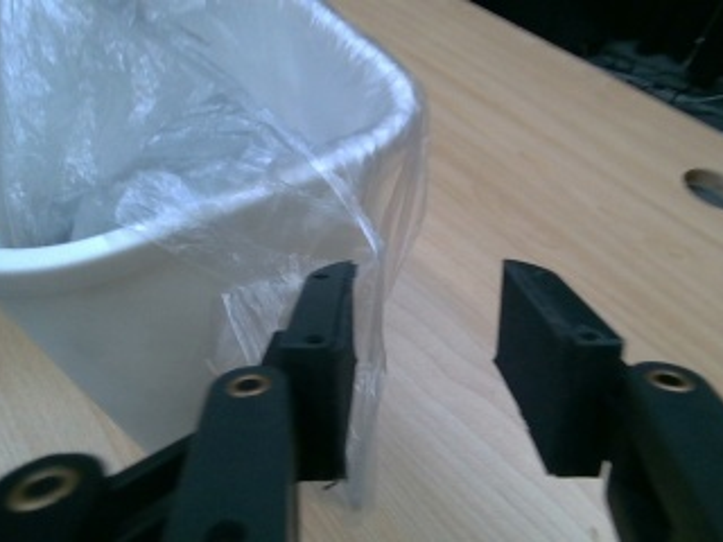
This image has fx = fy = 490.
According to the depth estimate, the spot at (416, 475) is 22.4 centimetres from the camera.
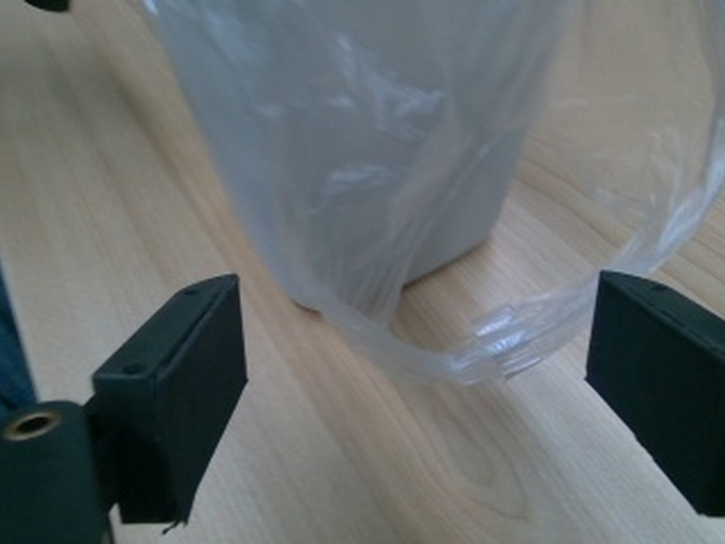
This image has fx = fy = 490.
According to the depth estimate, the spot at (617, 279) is 9.3 centimetres from the camera.
